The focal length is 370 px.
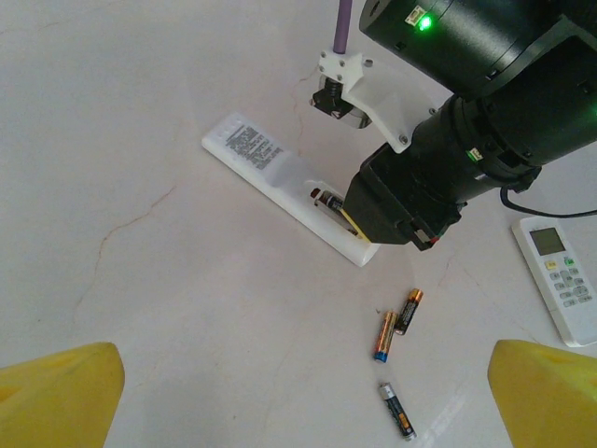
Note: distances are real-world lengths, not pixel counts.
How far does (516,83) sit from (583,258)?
328 mm

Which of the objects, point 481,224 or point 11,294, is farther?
point 481,224

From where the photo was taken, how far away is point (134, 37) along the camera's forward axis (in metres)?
0.362

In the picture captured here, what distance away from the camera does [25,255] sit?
0.261m

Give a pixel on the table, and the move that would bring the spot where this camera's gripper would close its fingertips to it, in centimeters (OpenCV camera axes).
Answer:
[140,280], offset (-12.1, 0.8, 18.1)

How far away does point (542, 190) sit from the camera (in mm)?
422

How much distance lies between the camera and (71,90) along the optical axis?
1.057 ft

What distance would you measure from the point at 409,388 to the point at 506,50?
0.250 meters

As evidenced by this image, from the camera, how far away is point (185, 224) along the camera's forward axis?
0.986ft

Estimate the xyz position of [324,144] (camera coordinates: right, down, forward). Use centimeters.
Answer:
(2.5, -8.0, 36.9)

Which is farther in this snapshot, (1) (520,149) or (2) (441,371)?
(2) (441,371)

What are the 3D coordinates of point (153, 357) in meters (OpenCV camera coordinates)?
(-0.102, 0.094, 0.257)

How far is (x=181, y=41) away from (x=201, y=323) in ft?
0.938

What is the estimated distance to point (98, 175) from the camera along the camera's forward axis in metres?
0.298

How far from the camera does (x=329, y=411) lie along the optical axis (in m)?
0.272

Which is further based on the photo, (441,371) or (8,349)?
(441,371)

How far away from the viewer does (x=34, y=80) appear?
0.316 metres

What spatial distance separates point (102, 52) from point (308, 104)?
0.204m
